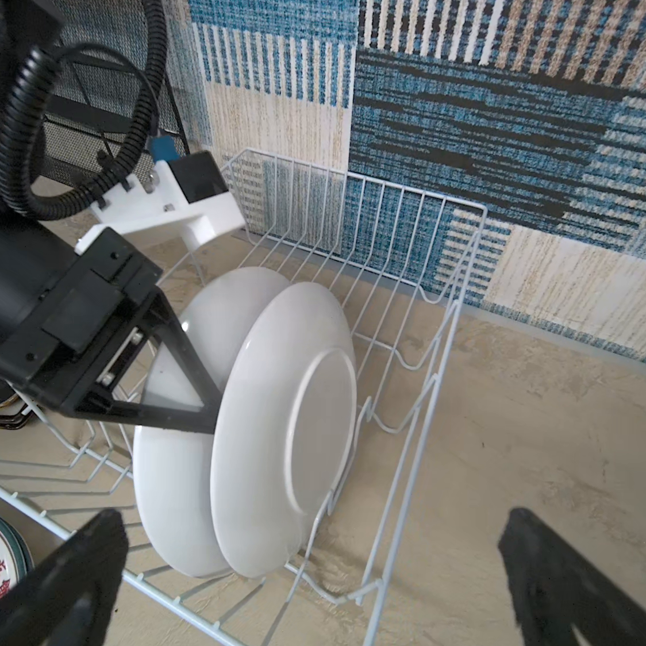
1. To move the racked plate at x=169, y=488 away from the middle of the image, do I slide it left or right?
Left
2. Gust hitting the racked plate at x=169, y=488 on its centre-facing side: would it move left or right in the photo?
Left
